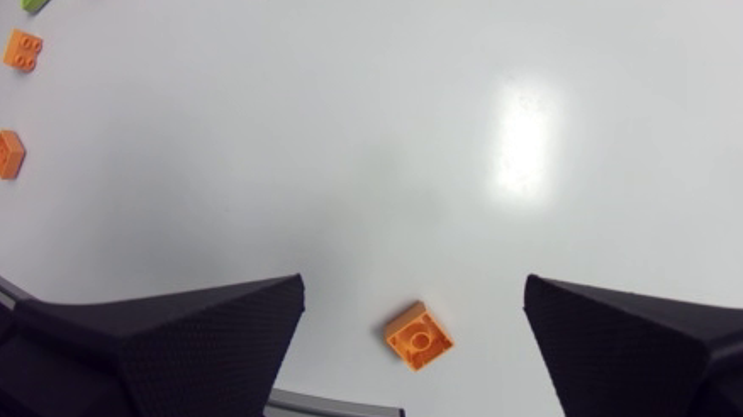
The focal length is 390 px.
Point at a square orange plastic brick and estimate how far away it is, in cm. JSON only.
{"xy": [418, 338], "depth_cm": 23.6}
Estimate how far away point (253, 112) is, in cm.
22.9
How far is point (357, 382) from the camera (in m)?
0.247
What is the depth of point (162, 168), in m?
0.223
